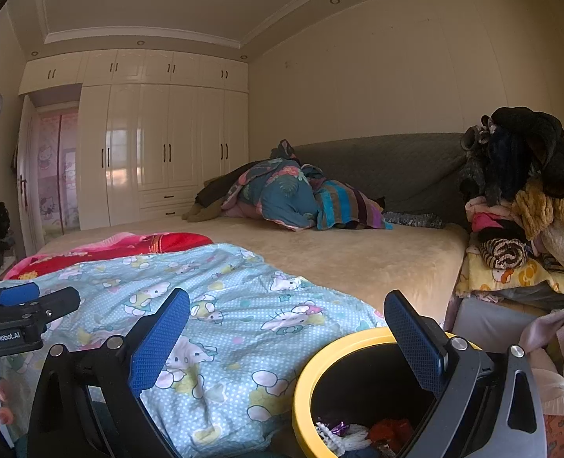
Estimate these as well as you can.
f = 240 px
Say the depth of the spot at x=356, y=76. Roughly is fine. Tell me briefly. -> Close to 1.8m.
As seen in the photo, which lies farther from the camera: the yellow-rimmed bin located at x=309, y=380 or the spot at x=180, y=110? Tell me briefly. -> Looks like the spot at x=180, y=110.
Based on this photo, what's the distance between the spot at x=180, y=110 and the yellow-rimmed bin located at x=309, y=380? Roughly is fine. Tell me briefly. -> The distance is about 3.2m.
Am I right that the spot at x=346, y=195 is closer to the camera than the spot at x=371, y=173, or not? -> yes
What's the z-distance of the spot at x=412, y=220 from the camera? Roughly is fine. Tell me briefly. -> That's 1.3m.
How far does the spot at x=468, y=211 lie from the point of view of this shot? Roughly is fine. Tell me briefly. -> Depth: 0.8m.
